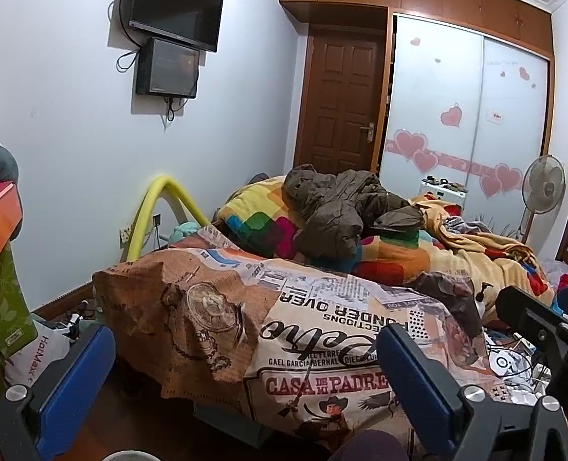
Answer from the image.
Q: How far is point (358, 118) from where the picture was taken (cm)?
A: About 304.4 cm
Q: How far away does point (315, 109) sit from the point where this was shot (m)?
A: About 3.183 m
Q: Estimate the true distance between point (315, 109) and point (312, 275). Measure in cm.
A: About 271.4 cm
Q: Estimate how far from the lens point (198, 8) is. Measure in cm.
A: About 134.3 cm
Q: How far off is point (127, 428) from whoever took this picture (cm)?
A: About 72.5 cm
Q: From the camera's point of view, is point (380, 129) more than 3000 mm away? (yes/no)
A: No
